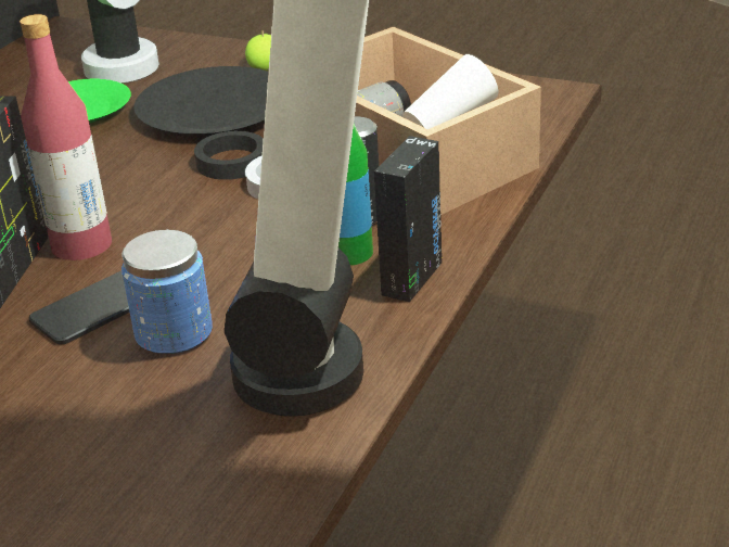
Need depth of point (x=25, y=158) from the camera. No need to be exact.
~1.5m
0.6m — is the bottle located at (x=62, y=153) closer than that to the camera? Reply YES or NO.
NO
What is the Euclidean distance between the phone located at (x=82, y=310) and the bottle located at (x=62, y=153)? No need to be exact.
~0.2m
